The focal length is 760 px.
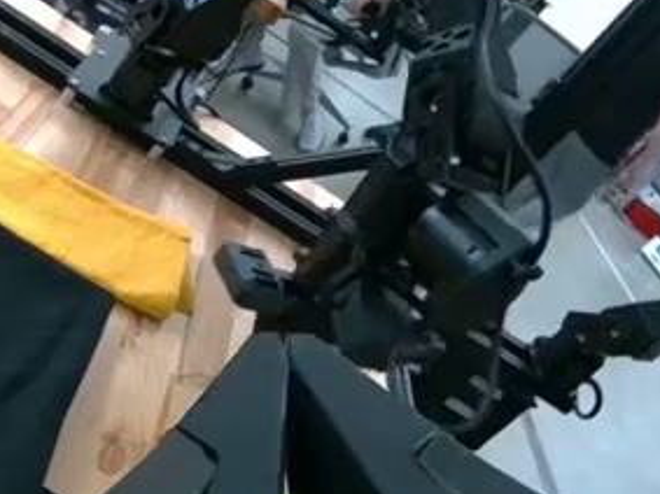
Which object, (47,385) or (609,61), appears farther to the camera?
(609,61)

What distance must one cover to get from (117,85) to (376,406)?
741 millimetres

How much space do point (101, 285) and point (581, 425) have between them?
122.65 inches

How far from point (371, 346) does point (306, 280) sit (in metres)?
0.06

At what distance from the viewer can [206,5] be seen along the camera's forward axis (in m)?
0.72

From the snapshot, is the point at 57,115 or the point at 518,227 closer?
the point at 518,227

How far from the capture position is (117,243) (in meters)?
0.61

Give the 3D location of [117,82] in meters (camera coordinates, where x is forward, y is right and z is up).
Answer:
(0.763, -0.221, 0.171)

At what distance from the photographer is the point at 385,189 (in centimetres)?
52.1

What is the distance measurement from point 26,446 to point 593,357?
0.72 metres

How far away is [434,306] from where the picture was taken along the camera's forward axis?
20.88 inches

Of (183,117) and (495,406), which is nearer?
(183,117)

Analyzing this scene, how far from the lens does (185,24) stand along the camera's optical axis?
73.4 cm

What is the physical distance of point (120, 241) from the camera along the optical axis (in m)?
0.61

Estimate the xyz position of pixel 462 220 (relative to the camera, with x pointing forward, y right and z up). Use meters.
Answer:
(0.518, 0.086, 0.018)

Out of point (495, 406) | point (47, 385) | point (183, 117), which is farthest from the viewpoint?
point (495, 406)

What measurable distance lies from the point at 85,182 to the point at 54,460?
283 mm

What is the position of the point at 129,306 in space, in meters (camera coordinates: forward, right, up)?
(0.576, -0.157, -0.046)

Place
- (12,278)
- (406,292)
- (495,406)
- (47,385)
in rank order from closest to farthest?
1. (47,385)
2. (12,278)
3. (406,292)
4. (495,406)

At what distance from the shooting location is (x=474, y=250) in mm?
508

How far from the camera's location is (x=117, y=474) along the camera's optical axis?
0.45 m

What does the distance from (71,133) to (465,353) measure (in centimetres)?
51.4

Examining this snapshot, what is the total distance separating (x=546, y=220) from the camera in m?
0.51
